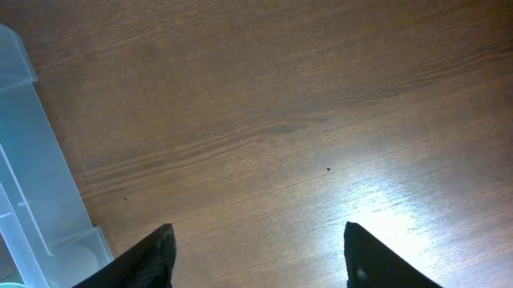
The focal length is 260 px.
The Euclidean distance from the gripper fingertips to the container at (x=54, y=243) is 373 mm.
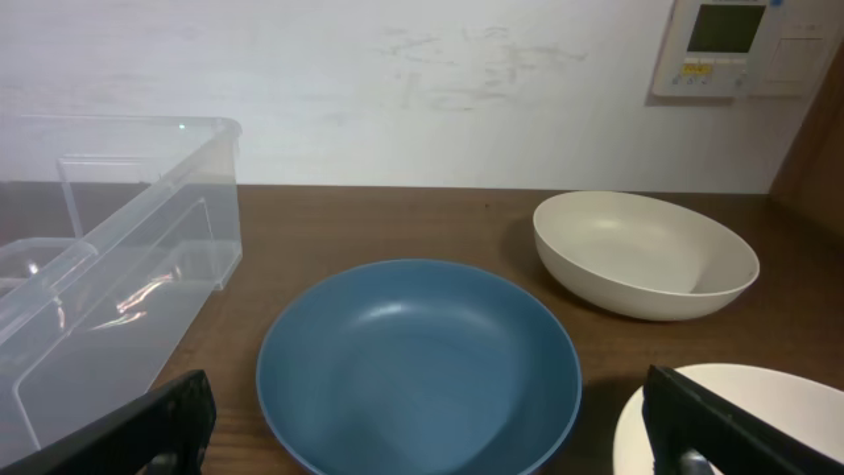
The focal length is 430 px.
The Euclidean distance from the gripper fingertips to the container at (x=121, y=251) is 233 mm.
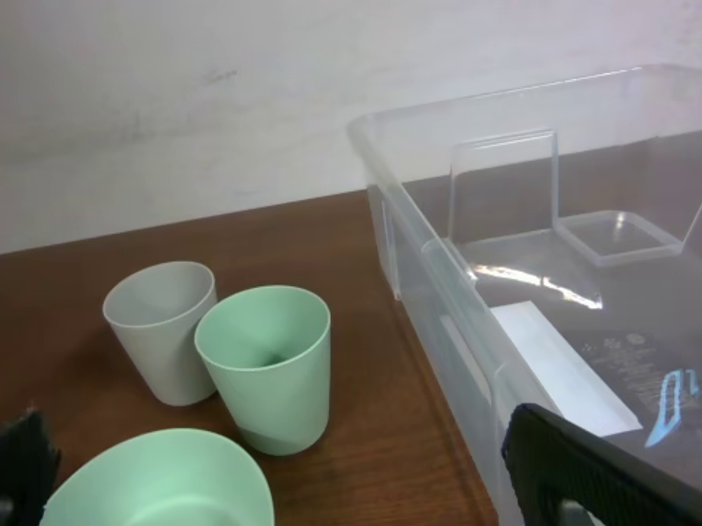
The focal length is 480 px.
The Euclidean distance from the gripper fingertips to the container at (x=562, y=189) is 442 mm.
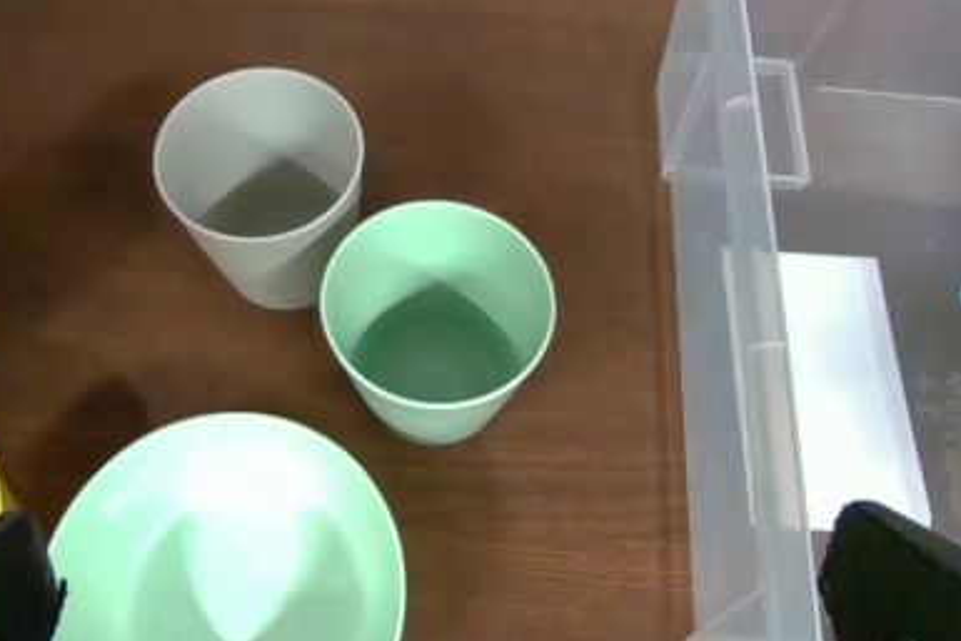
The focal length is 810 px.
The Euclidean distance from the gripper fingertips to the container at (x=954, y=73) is 425 mm.
